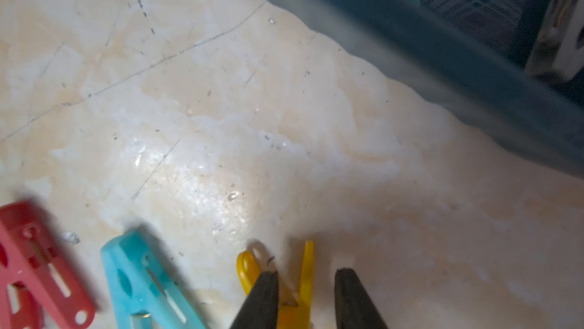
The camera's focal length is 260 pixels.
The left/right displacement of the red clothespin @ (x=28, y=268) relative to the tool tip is 107 mm left.
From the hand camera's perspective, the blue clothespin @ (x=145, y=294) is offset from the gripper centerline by 5 mm down.
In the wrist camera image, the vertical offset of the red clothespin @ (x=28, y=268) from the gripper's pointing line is 4 mm up.
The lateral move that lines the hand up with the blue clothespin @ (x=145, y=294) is 62 mm left.
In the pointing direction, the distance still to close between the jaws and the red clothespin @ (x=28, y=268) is 5 mm.
